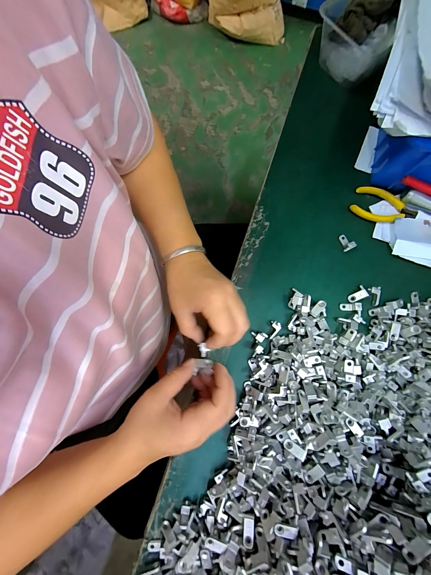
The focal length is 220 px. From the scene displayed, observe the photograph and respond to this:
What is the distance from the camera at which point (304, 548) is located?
200 millimetres

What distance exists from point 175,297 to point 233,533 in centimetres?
24.6

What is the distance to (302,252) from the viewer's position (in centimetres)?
30.3

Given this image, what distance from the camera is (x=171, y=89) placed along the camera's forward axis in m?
1.292

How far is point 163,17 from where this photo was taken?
56.24 inches

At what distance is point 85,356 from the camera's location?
195 mm

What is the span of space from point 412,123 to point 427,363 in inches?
10.06

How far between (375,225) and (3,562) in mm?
525

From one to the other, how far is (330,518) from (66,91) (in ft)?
1.272

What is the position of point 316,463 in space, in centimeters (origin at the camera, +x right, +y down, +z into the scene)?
(10.6, 18.4, 23.4)

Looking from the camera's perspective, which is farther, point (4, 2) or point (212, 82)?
point (212, 82)

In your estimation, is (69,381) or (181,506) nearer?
(69,381)

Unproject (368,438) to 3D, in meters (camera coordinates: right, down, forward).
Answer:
(0.161, 0.159, 0.236)

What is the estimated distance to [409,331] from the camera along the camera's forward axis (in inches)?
10.41

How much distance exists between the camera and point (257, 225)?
315 millimetres

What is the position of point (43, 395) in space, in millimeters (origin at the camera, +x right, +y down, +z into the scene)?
(-132, 83, 172)

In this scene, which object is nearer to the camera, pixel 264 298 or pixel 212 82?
pixel 264 298

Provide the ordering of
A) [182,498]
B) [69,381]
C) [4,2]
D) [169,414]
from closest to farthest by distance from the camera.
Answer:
[4,2] < [69,381] < [169,414] < [182,498]

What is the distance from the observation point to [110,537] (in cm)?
75.7

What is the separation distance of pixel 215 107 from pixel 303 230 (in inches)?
52.49

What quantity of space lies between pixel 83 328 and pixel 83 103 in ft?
0.517

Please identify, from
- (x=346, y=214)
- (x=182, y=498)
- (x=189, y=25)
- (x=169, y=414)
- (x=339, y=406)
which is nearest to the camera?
(x=169, y=414)

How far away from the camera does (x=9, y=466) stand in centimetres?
15.3
